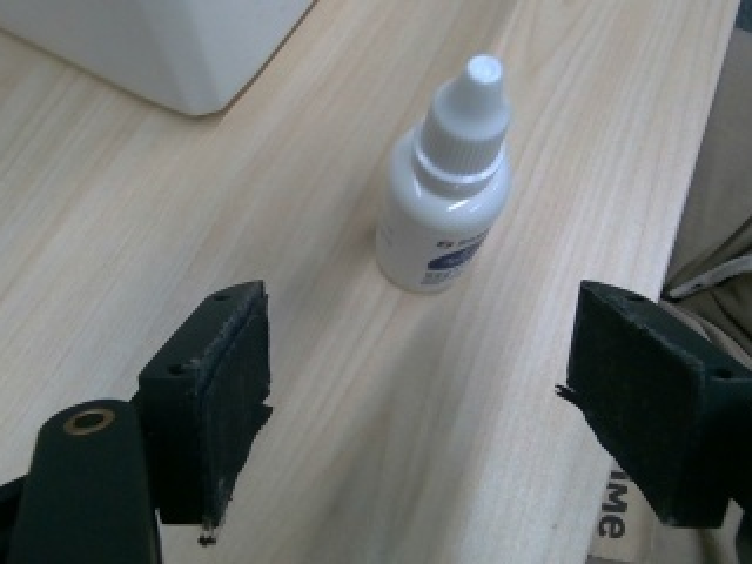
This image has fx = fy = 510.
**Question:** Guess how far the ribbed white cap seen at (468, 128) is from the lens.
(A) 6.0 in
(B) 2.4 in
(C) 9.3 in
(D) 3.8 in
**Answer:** D

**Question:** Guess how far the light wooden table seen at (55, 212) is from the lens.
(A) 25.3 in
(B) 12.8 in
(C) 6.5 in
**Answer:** C

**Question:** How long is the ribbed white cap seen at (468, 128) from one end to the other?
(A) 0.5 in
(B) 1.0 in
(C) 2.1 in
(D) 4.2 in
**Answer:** B

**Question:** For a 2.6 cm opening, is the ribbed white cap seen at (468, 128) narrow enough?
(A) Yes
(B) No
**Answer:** A

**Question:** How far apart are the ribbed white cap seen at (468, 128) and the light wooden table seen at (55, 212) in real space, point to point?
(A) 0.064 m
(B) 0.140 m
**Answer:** B

